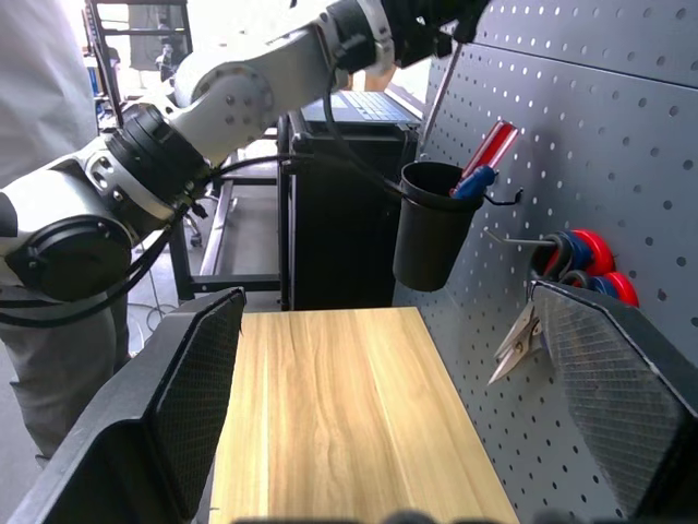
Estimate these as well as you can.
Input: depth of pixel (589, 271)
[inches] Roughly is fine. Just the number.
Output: 11
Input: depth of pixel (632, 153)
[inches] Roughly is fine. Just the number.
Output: 10
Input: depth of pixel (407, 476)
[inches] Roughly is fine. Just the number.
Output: 17
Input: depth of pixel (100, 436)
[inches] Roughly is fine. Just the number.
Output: 2
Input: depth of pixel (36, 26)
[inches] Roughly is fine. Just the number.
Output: 24
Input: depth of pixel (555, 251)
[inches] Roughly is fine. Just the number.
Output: 11
